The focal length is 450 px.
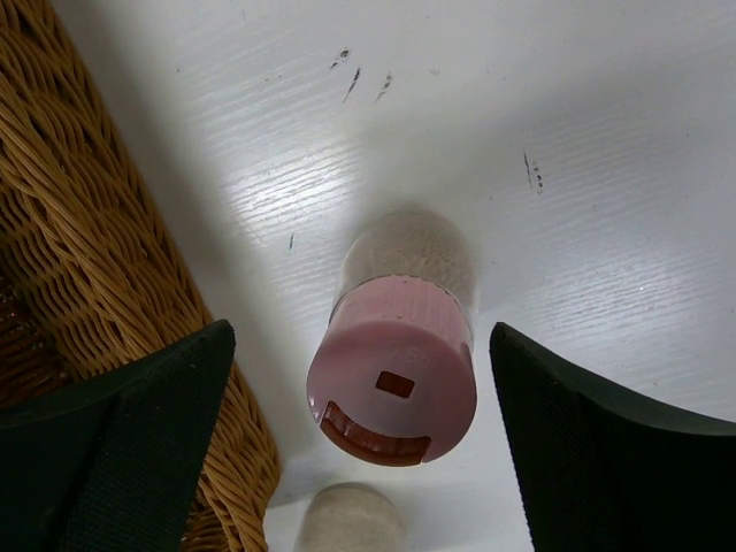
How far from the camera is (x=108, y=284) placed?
0.171 meters

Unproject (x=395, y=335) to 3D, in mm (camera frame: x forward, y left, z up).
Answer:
(115, -4, -16)

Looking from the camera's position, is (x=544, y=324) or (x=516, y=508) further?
(x=516, y=508)

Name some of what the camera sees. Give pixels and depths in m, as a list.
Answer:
- pink-capped bottle (403, 391): 0.120 m

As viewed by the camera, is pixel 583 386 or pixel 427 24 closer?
pixel 583 386

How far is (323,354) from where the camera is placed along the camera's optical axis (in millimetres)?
120

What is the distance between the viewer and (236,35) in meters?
0.198

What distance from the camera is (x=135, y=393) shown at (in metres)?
0.089

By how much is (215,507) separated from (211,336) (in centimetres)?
11.7

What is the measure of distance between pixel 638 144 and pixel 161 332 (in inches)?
8.70

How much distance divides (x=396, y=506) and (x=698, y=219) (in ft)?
0.723

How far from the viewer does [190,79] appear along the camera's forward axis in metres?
0.206

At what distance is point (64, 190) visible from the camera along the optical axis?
6.60 inches

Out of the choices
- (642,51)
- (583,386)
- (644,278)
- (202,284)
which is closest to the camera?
(583,386)

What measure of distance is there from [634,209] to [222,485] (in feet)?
0.720

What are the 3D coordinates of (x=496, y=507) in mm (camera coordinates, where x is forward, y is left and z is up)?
(258, -68, -136)

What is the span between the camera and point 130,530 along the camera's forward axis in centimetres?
8.8

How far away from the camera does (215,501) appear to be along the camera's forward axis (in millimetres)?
202
